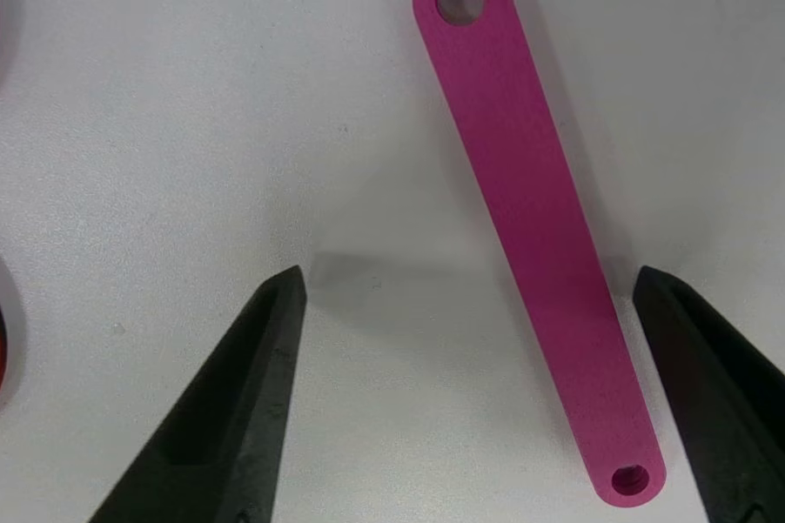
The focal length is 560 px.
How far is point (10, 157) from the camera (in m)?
0.119
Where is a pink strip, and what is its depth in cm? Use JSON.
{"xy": [481, 57], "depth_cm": 10.6}
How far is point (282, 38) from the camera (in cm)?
11.0
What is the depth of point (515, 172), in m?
0.113
